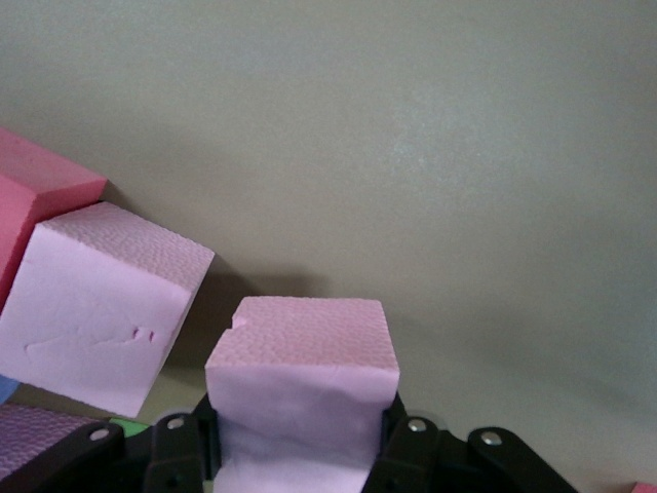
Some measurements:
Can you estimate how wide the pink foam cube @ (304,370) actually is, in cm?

roughly 5.8 cm

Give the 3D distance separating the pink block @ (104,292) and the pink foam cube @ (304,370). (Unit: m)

roughly 0.085 m

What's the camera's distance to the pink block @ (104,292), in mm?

roughly 149 mm

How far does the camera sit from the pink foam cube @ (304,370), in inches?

roughly 4.7 in

